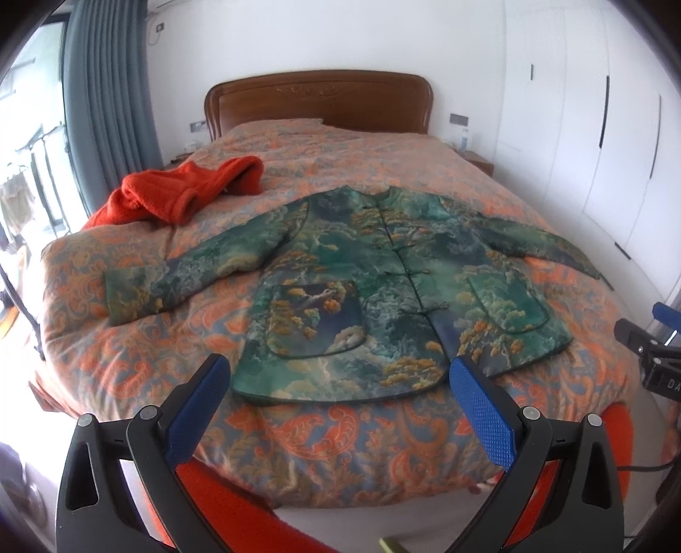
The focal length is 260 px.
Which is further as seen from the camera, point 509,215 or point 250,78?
point 250,78

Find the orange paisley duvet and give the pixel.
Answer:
(341, 447)

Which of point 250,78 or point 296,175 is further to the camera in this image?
point 250,78

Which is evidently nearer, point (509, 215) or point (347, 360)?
point (347, 360)

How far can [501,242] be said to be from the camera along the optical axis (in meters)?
0.515

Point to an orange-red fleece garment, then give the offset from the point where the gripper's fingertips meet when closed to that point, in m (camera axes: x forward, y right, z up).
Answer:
(183, 196), offset (0.502, -0.442, 0.278)

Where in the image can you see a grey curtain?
[107,94]

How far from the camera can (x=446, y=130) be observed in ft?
6.838

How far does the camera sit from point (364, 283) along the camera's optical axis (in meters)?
0.439

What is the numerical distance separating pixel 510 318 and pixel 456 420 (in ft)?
0.643

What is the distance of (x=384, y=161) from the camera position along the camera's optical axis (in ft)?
3.619

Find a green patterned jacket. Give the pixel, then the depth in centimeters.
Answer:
(383, 281), 44.2 centimeters

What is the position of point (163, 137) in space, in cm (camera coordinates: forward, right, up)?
(197.2, -180.4, 149.0)

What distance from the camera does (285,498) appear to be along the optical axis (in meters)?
0.240

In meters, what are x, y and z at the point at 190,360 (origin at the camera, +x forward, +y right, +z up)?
(0.343, -0.225, -0.121)

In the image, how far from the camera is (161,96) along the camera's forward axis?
5.400 ft

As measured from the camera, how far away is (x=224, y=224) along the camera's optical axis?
0.637 metres

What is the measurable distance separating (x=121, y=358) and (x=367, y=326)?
381mm

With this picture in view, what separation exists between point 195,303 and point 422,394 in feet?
1.313

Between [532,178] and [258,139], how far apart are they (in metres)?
2.128

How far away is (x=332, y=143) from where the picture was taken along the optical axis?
4.641 feet
